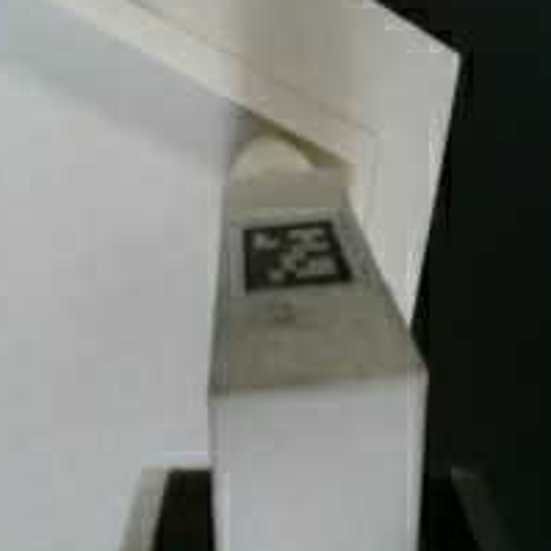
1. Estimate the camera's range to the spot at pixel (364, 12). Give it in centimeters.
12.4 centimeters
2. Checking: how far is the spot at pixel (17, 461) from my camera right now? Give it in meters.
0.156 meters
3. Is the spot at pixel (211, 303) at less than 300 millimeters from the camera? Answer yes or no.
yes
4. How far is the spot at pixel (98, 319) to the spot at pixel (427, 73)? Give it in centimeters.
11.7 centimeters
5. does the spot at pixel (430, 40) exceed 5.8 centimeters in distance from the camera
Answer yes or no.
yes
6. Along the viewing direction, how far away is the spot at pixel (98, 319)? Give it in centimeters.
15.2 centimeters
